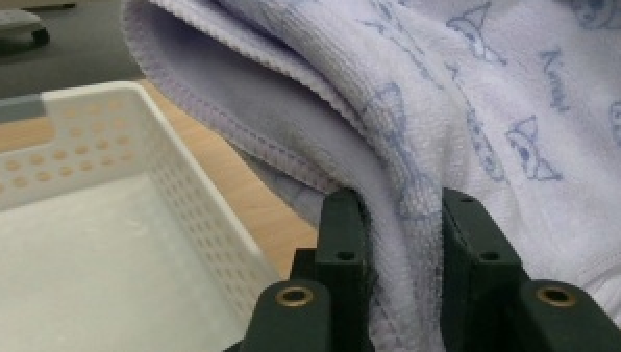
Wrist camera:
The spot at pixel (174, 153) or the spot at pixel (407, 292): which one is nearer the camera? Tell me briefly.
The spot at pixel (407, 292), by the look of it.
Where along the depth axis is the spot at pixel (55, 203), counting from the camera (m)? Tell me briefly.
0.369m or so.
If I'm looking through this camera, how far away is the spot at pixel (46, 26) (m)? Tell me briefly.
Estimated at 1.843m.
